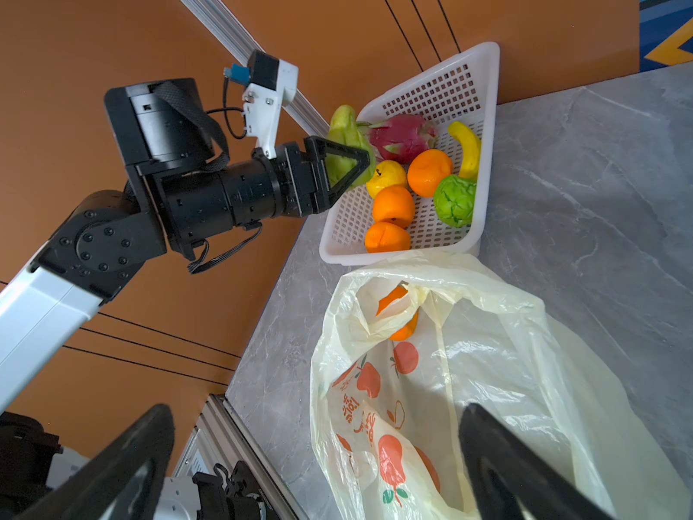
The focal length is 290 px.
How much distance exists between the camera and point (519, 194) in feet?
1.494

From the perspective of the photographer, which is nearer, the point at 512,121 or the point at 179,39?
the point at 512,121

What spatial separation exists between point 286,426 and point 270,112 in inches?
19.41

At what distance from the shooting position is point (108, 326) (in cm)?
55.2

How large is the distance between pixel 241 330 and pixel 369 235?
0.456 metres

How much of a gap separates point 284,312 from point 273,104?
1.584 feet

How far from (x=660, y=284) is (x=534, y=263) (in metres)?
0.107

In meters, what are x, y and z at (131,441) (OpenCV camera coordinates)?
(-0.057, 0.045, 0.072)

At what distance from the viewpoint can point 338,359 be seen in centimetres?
28.5

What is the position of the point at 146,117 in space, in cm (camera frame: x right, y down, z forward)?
(-15.2, -10.1, 20.3)

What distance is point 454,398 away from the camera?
389mm

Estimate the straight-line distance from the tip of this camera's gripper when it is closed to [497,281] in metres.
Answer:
0.193

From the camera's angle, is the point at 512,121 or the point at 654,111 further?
the point at 512,121

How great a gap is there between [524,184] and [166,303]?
716 mm

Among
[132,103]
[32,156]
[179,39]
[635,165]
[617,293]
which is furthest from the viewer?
[179,39]

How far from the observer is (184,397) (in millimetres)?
679

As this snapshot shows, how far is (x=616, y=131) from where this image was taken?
0.414 metres

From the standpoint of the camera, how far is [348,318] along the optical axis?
289 millimetres

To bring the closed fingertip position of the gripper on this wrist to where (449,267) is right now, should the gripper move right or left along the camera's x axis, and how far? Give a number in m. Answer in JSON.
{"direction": "right", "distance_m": 0.094}

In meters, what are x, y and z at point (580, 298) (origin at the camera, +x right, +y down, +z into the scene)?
(0.262, 0.040, 0.362)

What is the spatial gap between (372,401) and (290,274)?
388 millimetres

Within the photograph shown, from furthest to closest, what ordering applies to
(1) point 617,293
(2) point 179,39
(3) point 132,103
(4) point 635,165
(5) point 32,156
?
1. (2) point 179,39
2. (5) point 32,156
3. (4) point 635,165
4. (1) point 617,293
5. (3) point 132,103

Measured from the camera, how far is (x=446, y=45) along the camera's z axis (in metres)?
0.512

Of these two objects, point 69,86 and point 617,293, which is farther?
point 69,86

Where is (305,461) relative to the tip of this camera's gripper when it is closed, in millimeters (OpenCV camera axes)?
(-60, 259, 383)

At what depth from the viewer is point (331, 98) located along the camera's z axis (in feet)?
2.397

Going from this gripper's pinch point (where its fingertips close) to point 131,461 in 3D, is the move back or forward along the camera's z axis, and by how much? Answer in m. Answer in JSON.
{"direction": "back", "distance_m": 0.025}
